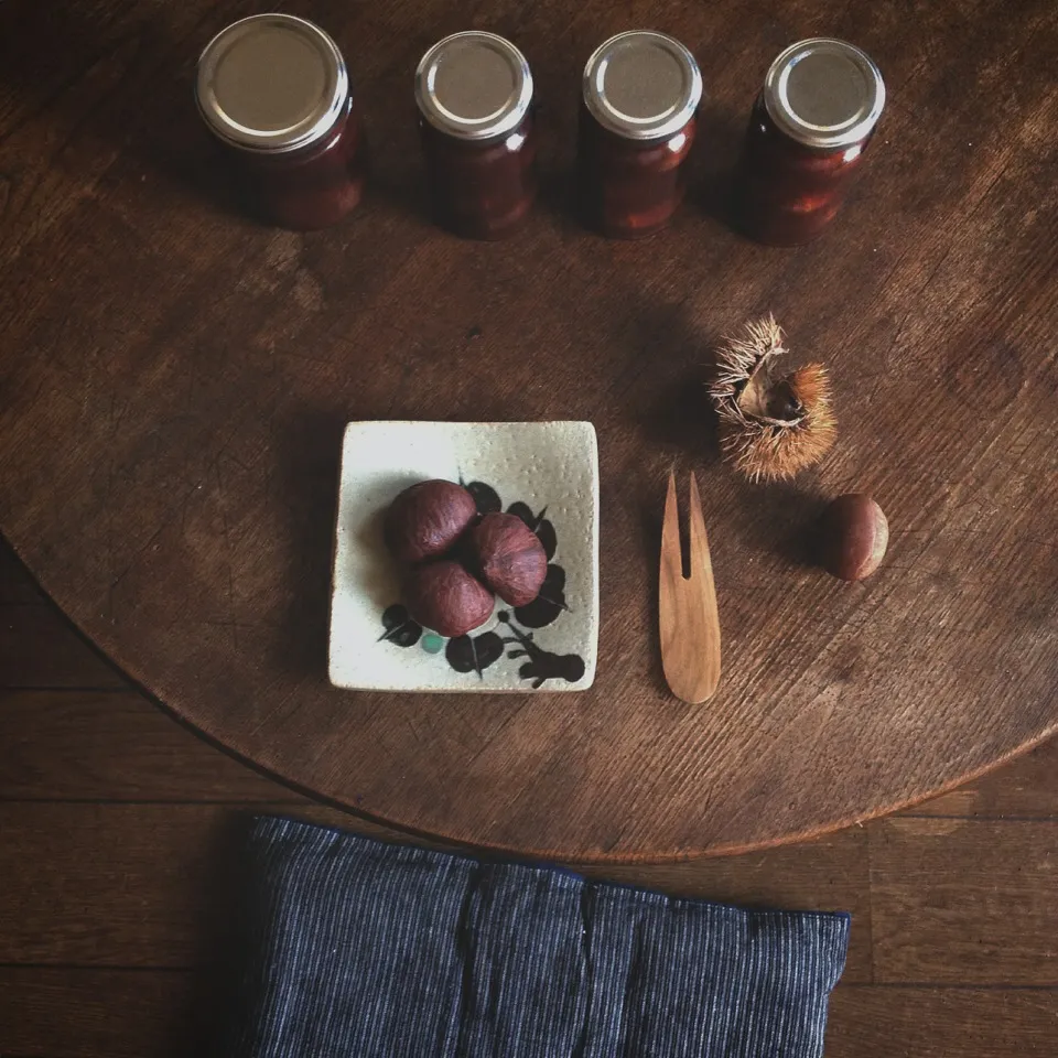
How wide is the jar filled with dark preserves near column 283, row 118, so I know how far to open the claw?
5.5 cm.

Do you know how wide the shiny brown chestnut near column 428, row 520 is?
4.0 cm.

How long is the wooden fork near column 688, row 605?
9.9 cm.

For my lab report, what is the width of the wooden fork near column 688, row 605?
2.4 cm.

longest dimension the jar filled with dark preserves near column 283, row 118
8.9 cm.

